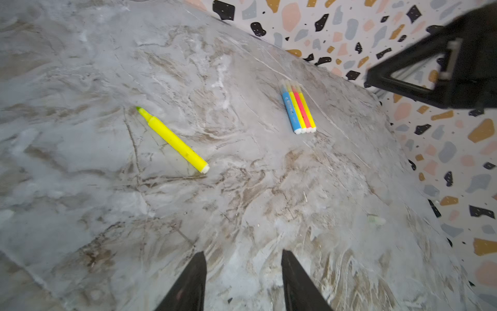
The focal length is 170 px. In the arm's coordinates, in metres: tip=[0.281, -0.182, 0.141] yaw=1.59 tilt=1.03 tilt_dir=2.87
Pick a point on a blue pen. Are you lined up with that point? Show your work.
Blue pen: at (294, 120)
Going straight down, the gripper lands at: (193, 265)
Offset right in the image ~ 0.171 m
Offset up in the image ~ 0.251 m
Image right, in the arm's axes = (cos(yaw), sin(yaw)) = (cos(1.59), sin(1.59)) = (-0.019, 1.000)
Image up, in the arm's axes = (-sin(yaw), cos(yaw)) = (-1.000, -0.019)
Move = offset right * image right + offset up * image up = 0.171 * (-0.019, 1.000) + 0.251 * (-1.000, -0.019) = (-0.254, 0.166) m
New position = tip + move = (0.281, -0.182) + (-0.254, 0.166) = (0.027, -0.016) m
Length of the move = sqrt((-0.254)**2 + 0.166**2) = 0.303 m
Lined up (within 0.02 m)? 0.303 >= 0.02, so no
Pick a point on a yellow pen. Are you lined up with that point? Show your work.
Yellow pen: at (156, 124)
Going straight down, the gripper lands at: (193, 265)
Offset right in the image ~ -0.073 m
Offset up in the image ~ 0.153 m
Image right, in the arm's axes = (cos(yaw), sin(yaw)) = (cos(1.59), sin(1.59)) = (-0.019, 1.000)
Image up, in the arm's axes = (-sin(yaw), cos(yaw)) = (-1.000, -0.019)
Move = offset right * image right + offset up * image up = -0.073 * (-0.019, 1.000) + 0.153 * (-1.000, -0.019) = (-0.152, -0.076) m
New position = tip + move = (0.281, -0.182) + (-0.152, -0.076) = (0.129, -0.258) m
Length of the move = sqrt((-0.152)**2 + (-0.076)**2) = 0.170 m
Lined up (within 0.02 m)? 0.170 >= 0.02, so no
